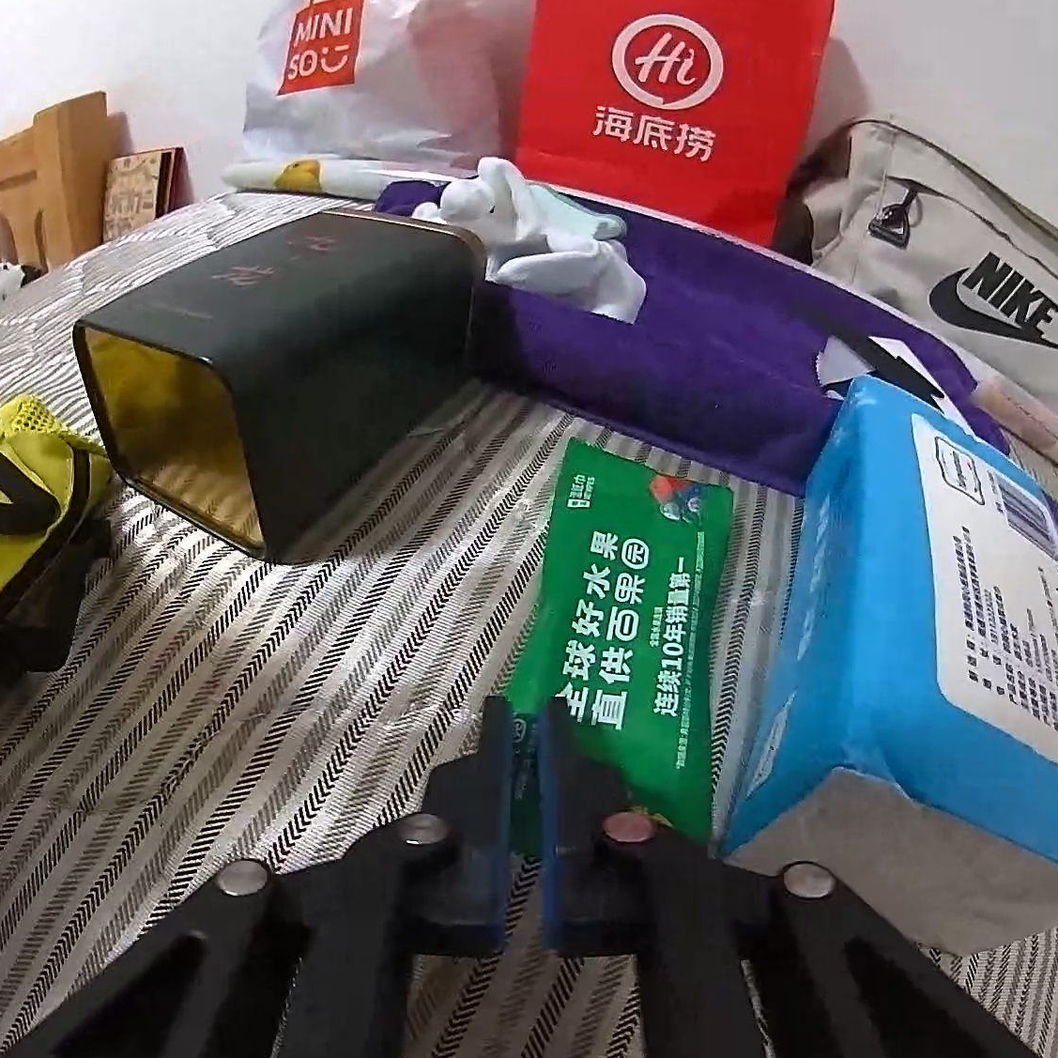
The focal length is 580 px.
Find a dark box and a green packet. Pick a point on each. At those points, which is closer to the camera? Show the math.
Dark box: at (254, 378), depth: about 11.3 cm
Green packet: at (635, 548), depth: about 16.2 cm
Compare the depths: 11.3 < 16.2
Closer to the camera: dark box
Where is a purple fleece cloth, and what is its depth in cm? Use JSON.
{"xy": [713, 378], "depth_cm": 18.9}
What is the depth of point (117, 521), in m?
0.15
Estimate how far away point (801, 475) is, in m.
0.20
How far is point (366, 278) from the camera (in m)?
0.14
